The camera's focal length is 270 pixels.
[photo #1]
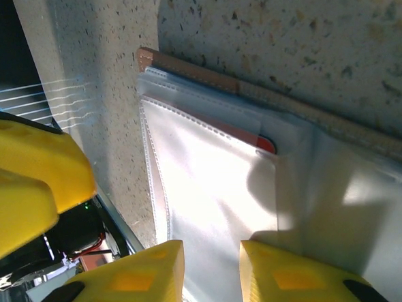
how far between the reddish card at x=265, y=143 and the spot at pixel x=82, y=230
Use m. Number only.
0.38
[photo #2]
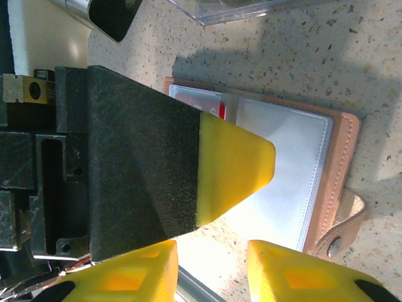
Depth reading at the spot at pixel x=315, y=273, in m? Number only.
0.07
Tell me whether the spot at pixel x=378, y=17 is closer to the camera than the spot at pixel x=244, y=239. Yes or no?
yes
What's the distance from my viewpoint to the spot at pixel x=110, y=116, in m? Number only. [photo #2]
0.08
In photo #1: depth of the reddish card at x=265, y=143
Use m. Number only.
0.07
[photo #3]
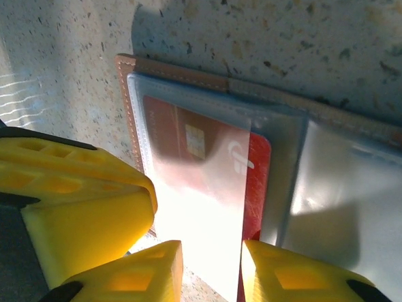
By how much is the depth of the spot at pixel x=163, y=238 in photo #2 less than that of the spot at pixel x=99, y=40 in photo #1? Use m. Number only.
0.09
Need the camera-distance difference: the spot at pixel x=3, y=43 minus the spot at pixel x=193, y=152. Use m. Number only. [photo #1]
0.42
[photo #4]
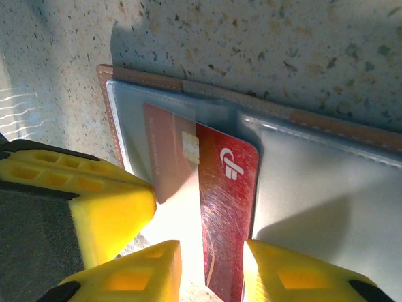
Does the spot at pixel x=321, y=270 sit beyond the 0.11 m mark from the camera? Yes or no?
no
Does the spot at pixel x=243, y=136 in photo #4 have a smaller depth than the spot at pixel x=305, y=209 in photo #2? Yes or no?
yes
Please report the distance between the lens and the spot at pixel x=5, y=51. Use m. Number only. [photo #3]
0.26
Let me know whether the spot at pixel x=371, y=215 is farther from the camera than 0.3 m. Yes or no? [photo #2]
no
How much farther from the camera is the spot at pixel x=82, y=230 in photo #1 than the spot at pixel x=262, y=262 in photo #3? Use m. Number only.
0.31
